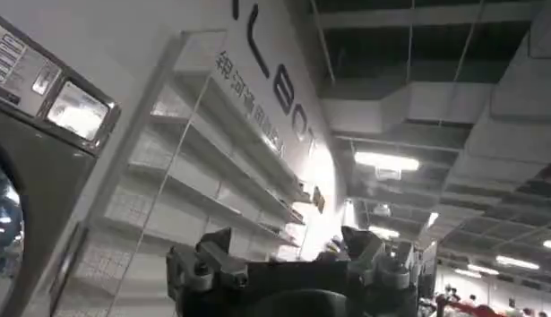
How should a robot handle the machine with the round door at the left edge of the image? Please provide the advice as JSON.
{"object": "machine with a round door", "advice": ["Do not attempt to lift or move the machine.", "Approach the front slowly and avoid striking the door or the control panel.", "Apply only gentle force if operating the door."]}
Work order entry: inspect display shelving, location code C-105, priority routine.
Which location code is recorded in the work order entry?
C-105
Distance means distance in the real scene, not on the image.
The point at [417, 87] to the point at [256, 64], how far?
Close to 317 cm.
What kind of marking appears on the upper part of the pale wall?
The wall bears large dark lettering with a line of smaller Chinese characters beneath it.
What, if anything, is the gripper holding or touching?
The gripper does not appear to be holding or touching anything.
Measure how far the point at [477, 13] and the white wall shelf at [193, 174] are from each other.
Somewhere around 377 cm.
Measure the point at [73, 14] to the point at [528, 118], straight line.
Approximately 546 cm.
